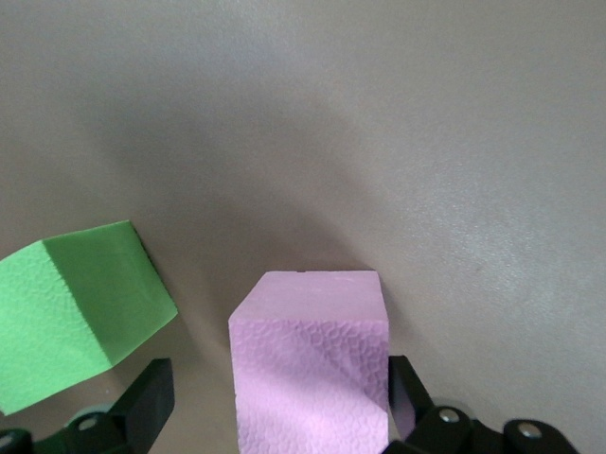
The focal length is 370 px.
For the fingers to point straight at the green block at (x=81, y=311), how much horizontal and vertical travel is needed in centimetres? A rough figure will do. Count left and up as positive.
(+8, +3)
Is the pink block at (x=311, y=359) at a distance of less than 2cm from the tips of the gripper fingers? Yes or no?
no
